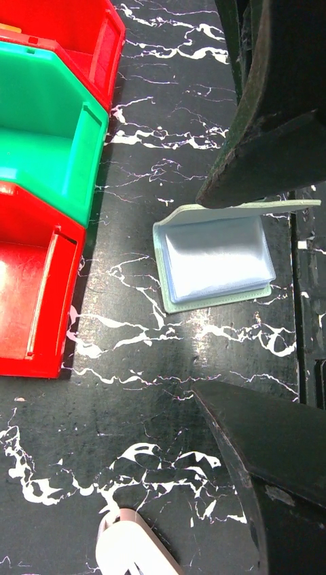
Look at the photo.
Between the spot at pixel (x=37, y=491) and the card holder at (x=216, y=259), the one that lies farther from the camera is the card holder at (x=216, y=259).
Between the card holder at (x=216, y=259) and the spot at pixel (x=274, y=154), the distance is 182mm.
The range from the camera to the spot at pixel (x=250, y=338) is 265mm.
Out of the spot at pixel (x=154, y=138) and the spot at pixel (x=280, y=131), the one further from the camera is the spot at pixel (x=154, y=138).
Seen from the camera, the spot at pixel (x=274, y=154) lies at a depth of 91mm.
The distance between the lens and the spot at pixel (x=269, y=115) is 71mm.
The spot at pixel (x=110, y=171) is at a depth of 293mm.
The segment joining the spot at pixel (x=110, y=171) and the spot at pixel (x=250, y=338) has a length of 212mm.
